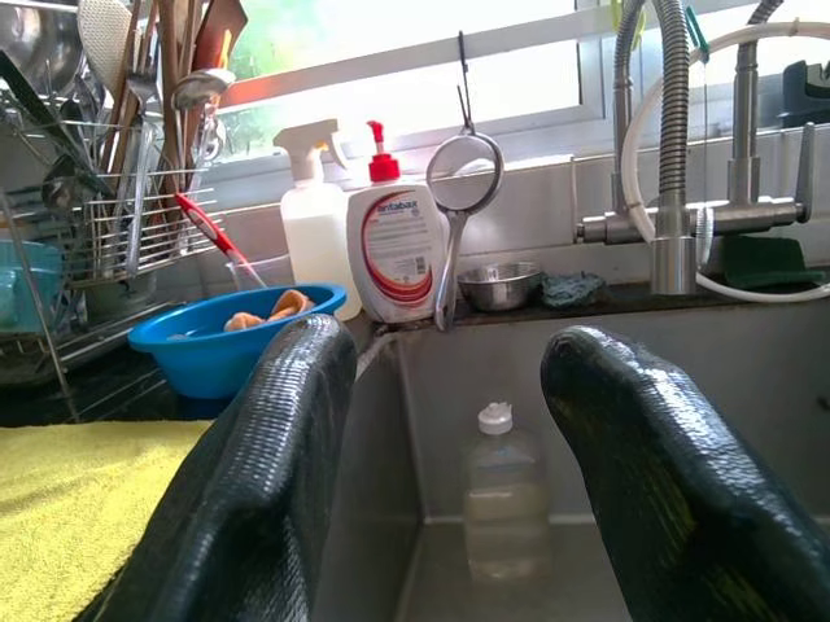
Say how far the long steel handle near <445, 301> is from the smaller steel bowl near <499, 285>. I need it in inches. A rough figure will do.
Around 2 in, point to point.

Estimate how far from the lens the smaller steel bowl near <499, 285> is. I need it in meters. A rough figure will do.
0.48 m.

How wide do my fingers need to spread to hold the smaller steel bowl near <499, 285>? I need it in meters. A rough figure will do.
About 0.07 m.

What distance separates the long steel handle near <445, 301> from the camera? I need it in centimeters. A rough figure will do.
50 cm or so.

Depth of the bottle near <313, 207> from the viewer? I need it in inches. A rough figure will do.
Roughly 20 in.

